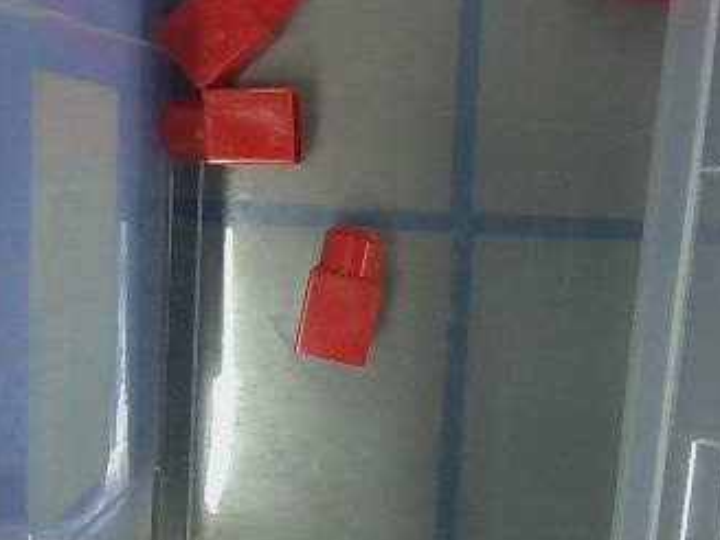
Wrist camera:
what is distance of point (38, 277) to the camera 32.6 centimetres.
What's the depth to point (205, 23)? 41.9 centimetres.
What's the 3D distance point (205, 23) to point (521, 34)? 13.8 centimetres.
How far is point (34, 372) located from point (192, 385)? 14.8 centimetres.
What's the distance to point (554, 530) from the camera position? 47.6 centimetres.
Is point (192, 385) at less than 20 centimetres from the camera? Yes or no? No.
